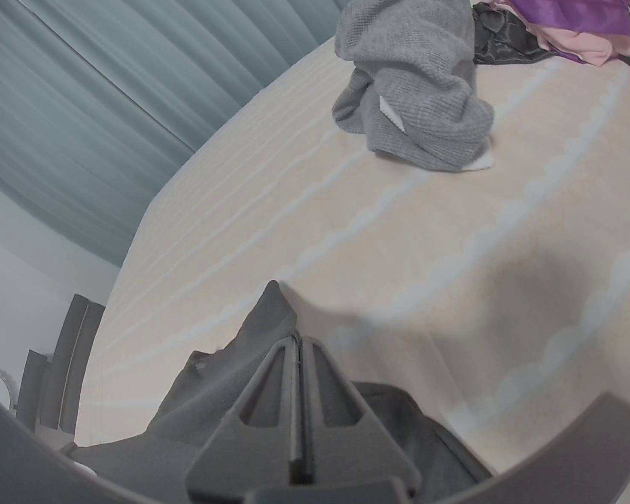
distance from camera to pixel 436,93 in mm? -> About 123 millimeters.
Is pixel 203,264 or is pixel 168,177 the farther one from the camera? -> Pixel 168,177.
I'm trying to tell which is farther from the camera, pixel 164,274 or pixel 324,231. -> Pixel 164,274.
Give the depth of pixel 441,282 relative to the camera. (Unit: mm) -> About 128 millimeters.
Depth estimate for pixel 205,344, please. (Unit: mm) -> About 221 millimeters.
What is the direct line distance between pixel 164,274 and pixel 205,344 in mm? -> About 247 millimeters.
